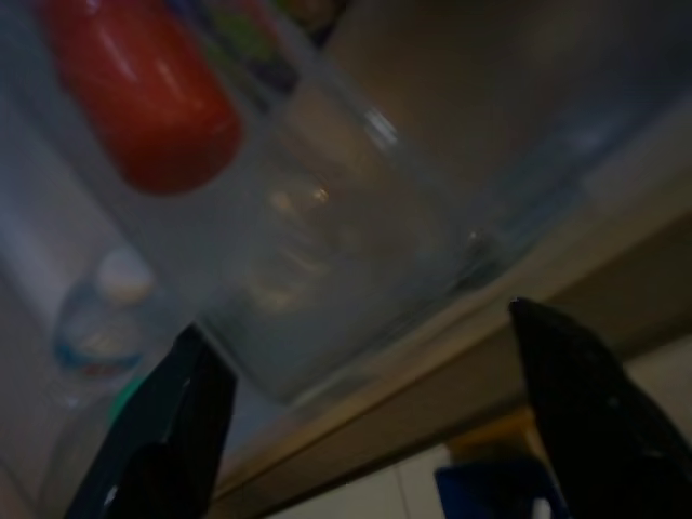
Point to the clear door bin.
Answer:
(324,270)

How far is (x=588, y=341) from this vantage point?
0.082 m

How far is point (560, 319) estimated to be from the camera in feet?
0.301

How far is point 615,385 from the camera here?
0.073m

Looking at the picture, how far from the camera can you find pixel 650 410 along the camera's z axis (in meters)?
0.070

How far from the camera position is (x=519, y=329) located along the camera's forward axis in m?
0.103

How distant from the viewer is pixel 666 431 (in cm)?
6.8
